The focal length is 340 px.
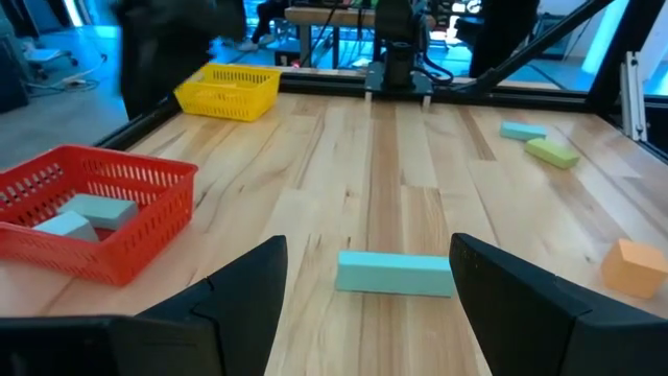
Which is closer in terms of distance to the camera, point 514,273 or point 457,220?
point 514,273

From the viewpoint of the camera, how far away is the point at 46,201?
31.4cm

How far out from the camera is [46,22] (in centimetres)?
362.2

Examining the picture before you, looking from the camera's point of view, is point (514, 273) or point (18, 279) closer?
point (514, 273)

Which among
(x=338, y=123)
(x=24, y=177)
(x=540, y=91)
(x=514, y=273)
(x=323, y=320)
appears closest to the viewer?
(x=514, y=273)

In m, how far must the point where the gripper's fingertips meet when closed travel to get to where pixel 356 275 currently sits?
0.153

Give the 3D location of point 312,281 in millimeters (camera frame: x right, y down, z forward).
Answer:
(-20, 72, 272)

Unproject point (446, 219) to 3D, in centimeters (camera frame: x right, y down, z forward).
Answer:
(11.1, 2.9, 34.4)

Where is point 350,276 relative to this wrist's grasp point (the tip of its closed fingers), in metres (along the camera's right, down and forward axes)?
(-0.001, 0.045, 0.146)

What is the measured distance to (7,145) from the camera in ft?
6.905

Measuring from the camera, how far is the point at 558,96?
0.631 meters

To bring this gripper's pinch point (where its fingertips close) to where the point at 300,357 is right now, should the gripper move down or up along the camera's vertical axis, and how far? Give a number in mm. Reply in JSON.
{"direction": "down", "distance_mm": 90}

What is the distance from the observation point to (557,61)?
4.066 metres

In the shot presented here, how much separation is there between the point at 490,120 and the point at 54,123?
2948 millimetres

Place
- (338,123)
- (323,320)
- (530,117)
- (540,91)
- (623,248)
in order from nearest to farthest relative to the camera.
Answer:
1. (323,320)
2. (623,248)
3. (338,123)
4. (530,117)
5. (540,91)

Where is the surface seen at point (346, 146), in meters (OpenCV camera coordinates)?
(0.012, -0.062, 0.471)

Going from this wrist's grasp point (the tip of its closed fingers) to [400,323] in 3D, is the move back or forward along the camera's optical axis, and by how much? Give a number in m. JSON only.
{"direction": "forward", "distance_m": 0.134}

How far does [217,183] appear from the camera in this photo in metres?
0.386

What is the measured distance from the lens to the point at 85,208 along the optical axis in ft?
1.010

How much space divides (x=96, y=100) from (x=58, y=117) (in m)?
0.360

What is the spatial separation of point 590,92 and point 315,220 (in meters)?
0.590

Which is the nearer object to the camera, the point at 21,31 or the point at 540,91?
the point at 540,91

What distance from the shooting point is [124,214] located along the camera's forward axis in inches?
12.21

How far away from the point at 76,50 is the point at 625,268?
193.88 inches

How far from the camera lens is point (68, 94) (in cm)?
286.1

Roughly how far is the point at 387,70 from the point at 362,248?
42.3 centimetres

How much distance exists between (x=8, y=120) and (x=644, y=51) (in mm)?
3423
